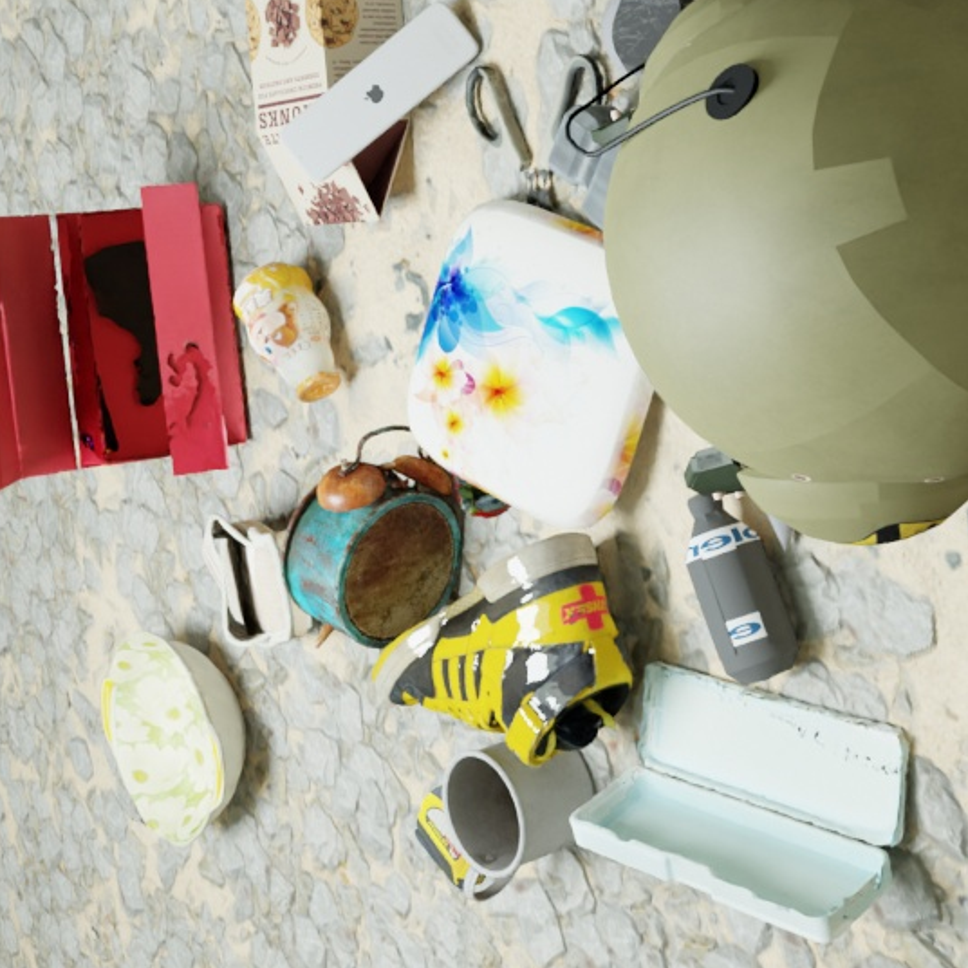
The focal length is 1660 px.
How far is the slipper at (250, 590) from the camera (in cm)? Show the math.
Edge pixels: (221, 517), (259, 647)
Real span across the view ≈ 10.5 cm
Apparent span = √((259 − 221)² + (647 − 517)²) = 135 px
Depth = focal length × real span ÷ apparent span = 1660 × 10.5 ÷ 135 = 129.1 cm
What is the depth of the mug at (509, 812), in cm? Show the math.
Edge pixels: (441, 791), (596, 791)
Real span across the view ≈ 10.4 cm
Apparent span = 596 − 441 = 155 px
Depth = focal length × real span ÷ apparent span = 1660 × 10.4 ÷ 155 = 111.4 cm
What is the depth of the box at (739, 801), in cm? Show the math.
Edge pixels: (638, 731), (903, 838)
Real span across the view ≈ 16.5 cm
Apparent span = √((903 − 638)² + (838 − 731)²) = 286 px
Depth = focal length × real span ÷ apparent span = 1660 × 16.5 ÷ 286 = 95.8 cm
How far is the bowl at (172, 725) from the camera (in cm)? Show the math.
Edge pixels: (129, 635), (201, 833)
Real span across the view ≈ 18.7 cm
Apparent span = √((201 − 129)² + (833 − 635)²) = 211 px
Depth = focal length × real span ÷ apparent span = 1660 × 18.7 ÷ 211 = 147.1 cm
